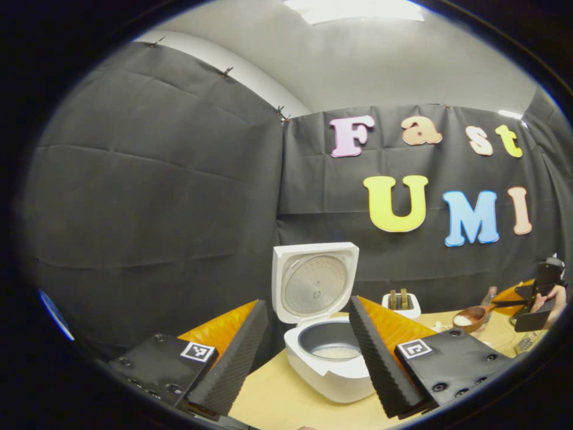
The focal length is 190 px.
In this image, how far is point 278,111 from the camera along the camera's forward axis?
1.369m

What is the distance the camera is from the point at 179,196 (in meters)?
0.670

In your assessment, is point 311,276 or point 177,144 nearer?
point 311,276

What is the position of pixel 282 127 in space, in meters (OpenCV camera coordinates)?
(-0.051, -0.797, 1.387)

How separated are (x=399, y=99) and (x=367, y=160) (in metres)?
2.166

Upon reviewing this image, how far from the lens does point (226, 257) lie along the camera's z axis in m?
0.857

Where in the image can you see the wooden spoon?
(469,318)

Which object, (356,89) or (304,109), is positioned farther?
(304,109)

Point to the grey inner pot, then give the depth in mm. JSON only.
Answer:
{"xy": [333, 346], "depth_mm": 434}

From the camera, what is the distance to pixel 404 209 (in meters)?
0.841

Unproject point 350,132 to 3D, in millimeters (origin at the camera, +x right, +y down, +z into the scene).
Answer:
(403, -609, 1081)

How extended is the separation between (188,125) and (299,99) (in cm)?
275.8

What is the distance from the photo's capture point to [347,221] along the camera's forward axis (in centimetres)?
98.4

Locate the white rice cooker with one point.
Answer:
(333, 370)

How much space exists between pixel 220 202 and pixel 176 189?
0.242m

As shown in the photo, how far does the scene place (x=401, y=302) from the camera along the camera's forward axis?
0.503 m

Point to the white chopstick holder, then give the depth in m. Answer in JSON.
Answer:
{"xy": [401, 303], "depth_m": 0.499}

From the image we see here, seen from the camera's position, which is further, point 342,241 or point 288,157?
point 288,157

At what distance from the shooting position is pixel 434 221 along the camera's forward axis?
2.466 ft

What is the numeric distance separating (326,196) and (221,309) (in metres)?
0.883

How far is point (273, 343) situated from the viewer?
3.172ft
